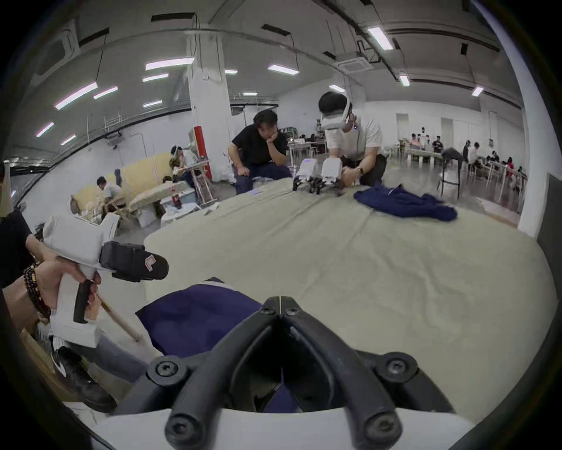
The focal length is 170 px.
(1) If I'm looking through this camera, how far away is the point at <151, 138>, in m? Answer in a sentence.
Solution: In this image, the depth of the point at <151, 138> is roughly 4.800 meters.
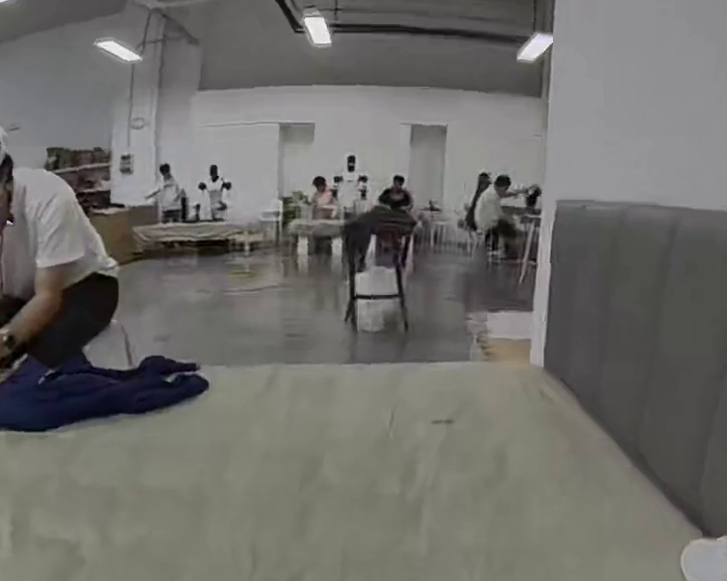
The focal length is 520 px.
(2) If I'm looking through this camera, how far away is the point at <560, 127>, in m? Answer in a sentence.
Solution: In this image, the depth of the point at <560, 127> is roughly 1.354 meters.
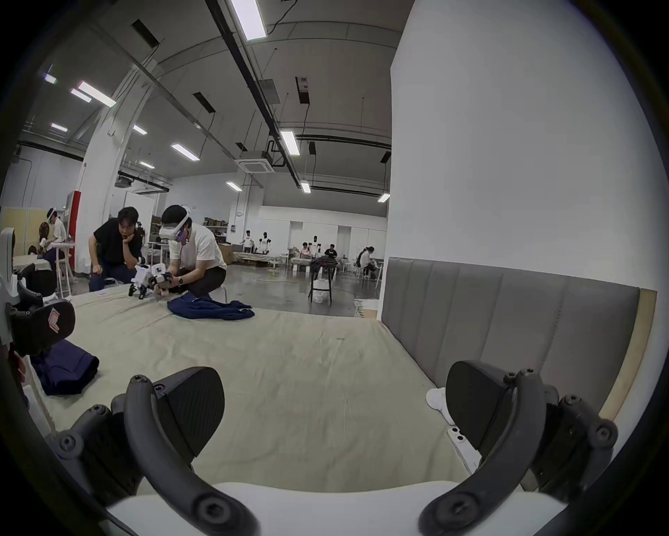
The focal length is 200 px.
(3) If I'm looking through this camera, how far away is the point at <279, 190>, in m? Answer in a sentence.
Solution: In this image, the depth of the point at <279, 190> is roughly 7.840 meters.
